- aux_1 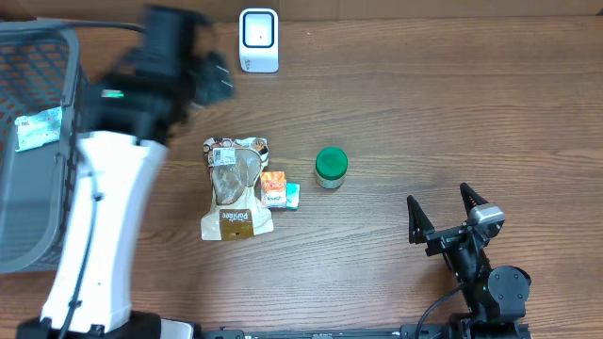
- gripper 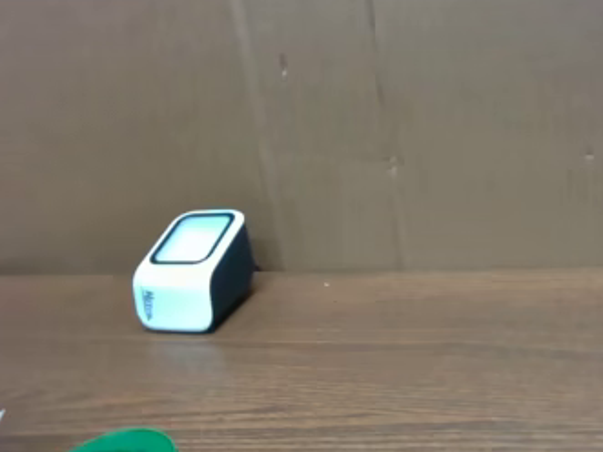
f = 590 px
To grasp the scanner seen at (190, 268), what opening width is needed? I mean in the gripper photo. 4.7 inches.
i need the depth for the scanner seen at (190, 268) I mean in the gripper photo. 22.6 inches.
